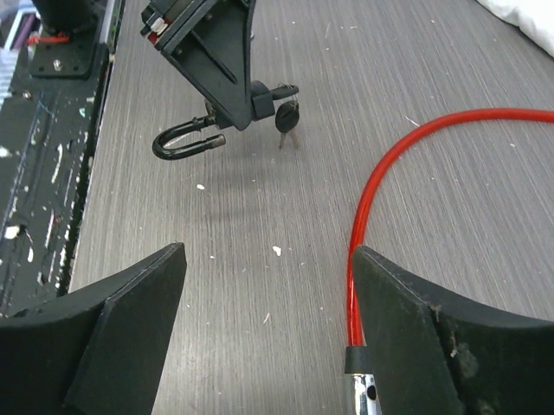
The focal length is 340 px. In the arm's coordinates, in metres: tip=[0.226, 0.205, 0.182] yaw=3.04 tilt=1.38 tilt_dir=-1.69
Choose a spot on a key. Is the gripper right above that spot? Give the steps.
Key: at (287, 117)
Going straight down, the gripper lands at: (249, 325)
Offset right in the picture ≈ 0.023 m
Offset up in the picture ≈ 0.156 m
Picture right, in the arm's axes = (cos(yaw), sin(yaw)) = (cos(3.04), sin(3.04)) = (-0.995, 0.101)
Picture up, in the arm's axes = (-sin(yaw), cos(yaw)) = (-0.101, -0.995)
Move = offset right × picture right + offset up × picture up = 0.023 × (-0.995, 0.101) + 0.156 × (-0.101, -0.995) = (-0.039, -0.153) m
Goal = tip + move = (0.226, 0.205) + (-0.039, -0.153) = (0.187, 0.052) m
Length of the move = √((-0.039)² + (-0.153)²) = 0.158 m
Lined up (within 0.02 m)? 0.158 ≥ 0.02, so no
